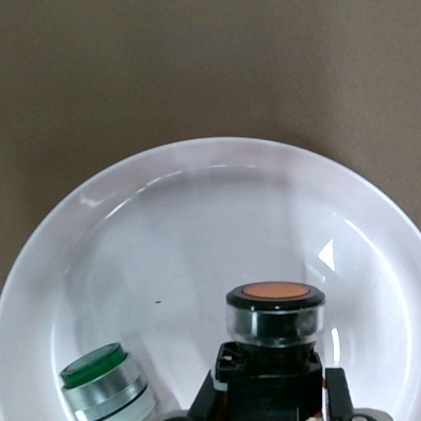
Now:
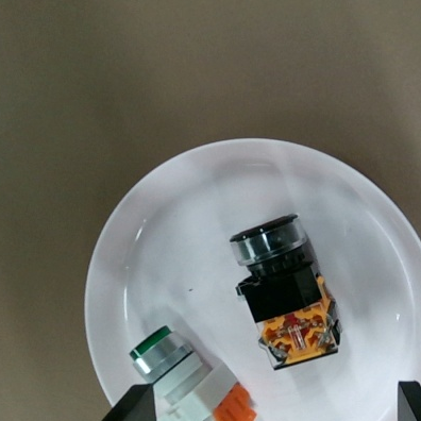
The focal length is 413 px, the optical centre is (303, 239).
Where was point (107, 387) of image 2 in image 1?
[4, 405]
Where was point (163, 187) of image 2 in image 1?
[167, 166]
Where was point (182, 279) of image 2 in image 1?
[151, 285]
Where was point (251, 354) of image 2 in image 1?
hidden
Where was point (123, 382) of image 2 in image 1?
[29, 399]
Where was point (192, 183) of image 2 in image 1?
[208, 174]
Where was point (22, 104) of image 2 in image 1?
out of view
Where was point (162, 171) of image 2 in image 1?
[176, 148]
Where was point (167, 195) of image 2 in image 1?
[168, 177]
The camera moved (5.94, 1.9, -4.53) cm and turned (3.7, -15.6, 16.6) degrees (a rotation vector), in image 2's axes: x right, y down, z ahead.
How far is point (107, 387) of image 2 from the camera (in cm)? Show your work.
In image 1: (4, 405)
Lens distortion: small
Without the rotation = (4, 405) rotated by (-3.7, 15.6, -16.6) degrees = (197, 470)
Shift in x = 197 − 107 = 90 px
Pixels from centre = 197 − 303 = -106 px
Depth = (focal length × move right − pixels from centre × move ahead) ÷ shift = (413 × 5.94 − (-106) × (-4.53)) ÷ 90 = (2453.22 − 480.18) ÷ 90 = 1973.04 ÷ 90 = 21.9 cm
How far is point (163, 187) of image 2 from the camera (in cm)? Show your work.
In image 1: (167, 166)
Lens distortion: small
Without the rotation = (167, 166) rotated by (-3.7, 15.6, -16.6) degrees = (273, 220)
Shift in x = 273 − 163 = 110 px
Pixels from centre = 273 − 303 = -30 px
Depth = (focal length × move right − pixels from centre × move ahead) ÷ shift = (413 × 5.94 − (-30) × (-4.53)) ÷ 110 = (2453.22 − 135.9) ÷ 110 = 2317.32 ÷ 110 = 21.1 cm
